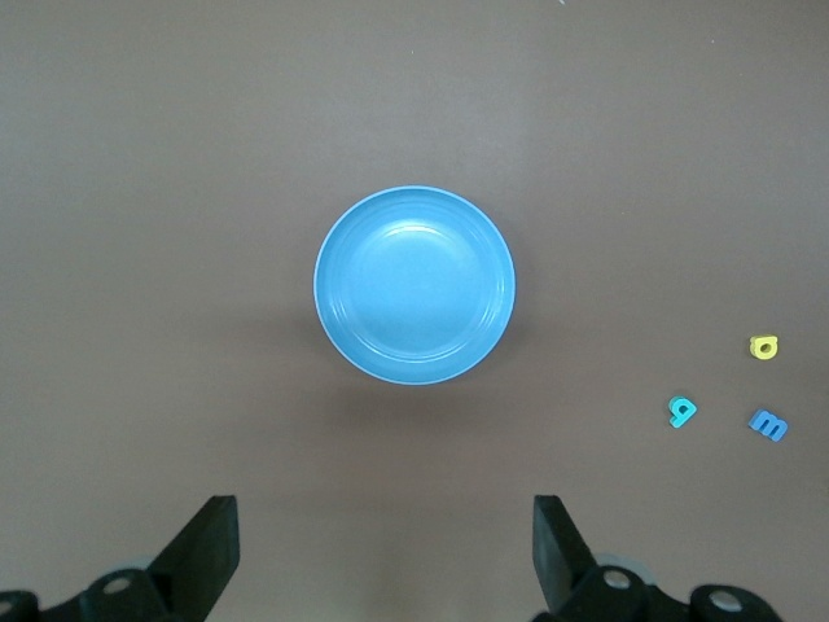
(1) The blue plate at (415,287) closer than 200mm to the fingertips? Yes or no?
Solution: no
